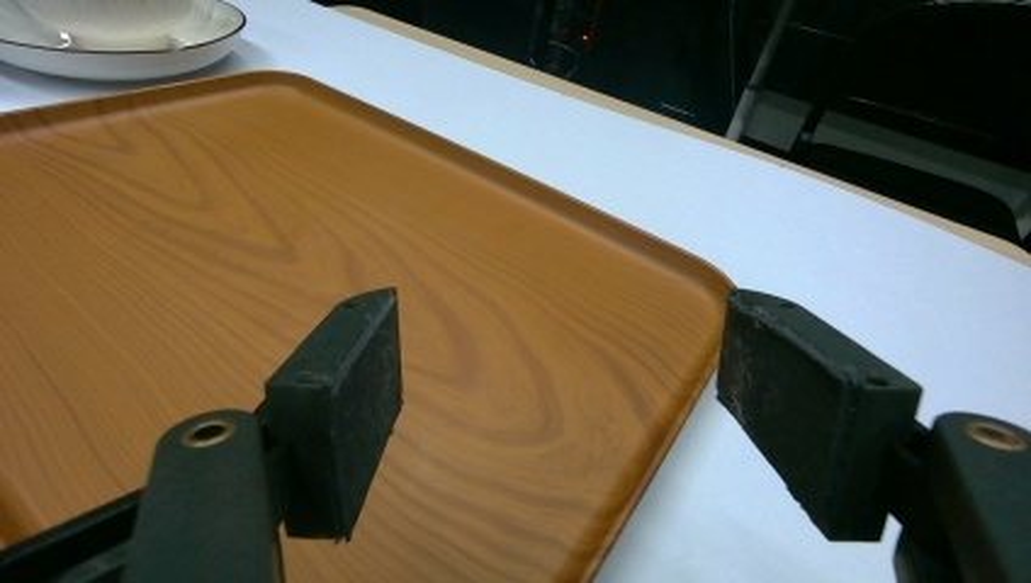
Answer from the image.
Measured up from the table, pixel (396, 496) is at 0 centimetres.
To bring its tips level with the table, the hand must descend 9 centimetres.
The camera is 16 centimetres above the table.
